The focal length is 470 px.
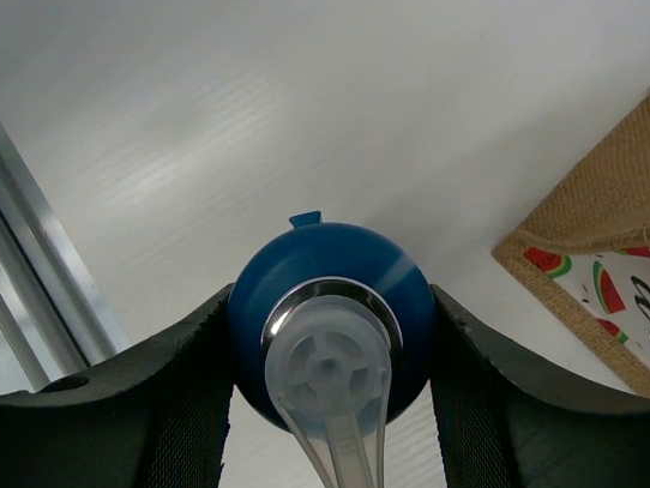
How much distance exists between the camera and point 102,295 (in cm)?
27.7

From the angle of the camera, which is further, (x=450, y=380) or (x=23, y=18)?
(x=23, y=18)

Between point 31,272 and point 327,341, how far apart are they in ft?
0.856

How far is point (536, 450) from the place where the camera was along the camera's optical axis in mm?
66

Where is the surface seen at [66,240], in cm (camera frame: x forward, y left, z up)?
(28.0, 15.1, 0.2)

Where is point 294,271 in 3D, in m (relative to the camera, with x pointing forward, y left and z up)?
(0.111, 0.007, -0.006)

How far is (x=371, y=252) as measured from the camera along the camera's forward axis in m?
0.114

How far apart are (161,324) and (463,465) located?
0.682 feet

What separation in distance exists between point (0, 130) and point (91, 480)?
0.296m

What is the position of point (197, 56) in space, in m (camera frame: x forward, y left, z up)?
(0.280, 0.076, 0.112)

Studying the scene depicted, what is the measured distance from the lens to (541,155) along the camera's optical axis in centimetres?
26.0

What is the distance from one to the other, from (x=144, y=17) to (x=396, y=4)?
0.152m

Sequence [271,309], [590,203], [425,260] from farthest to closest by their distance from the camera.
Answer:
[425,260] → [590,203] → [271,309]

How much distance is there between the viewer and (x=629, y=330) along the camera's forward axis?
203 mm

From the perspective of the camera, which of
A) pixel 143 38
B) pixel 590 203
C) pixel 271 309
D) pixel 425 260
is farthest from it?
pixel 143 38

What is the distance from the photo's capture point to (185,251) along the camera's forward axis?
27.4 centimetres

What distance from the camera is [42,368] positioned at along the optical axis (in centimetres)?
27.6

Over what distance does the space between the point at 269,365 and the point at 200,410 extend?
0.073 feet

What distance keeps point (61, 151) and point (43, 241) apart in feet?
0.178

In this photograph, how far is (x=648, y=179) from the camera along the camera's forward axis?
0.212 metres

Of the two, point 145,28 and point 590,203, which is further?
point 145,28

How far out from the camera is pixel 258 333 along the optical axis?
11.1cm
